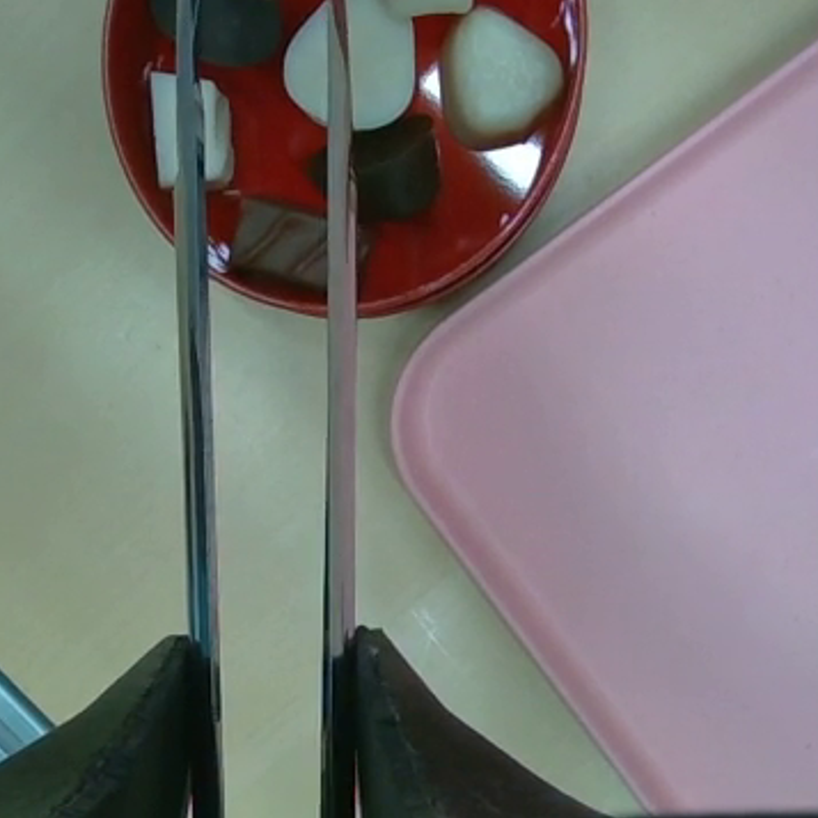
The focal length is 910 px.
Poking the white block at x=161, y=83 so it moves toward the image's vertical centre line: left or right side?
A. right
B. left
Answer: B.
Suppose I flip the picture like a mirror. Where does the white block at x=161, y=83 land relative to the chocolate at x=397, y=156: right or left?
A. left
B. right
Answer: B.
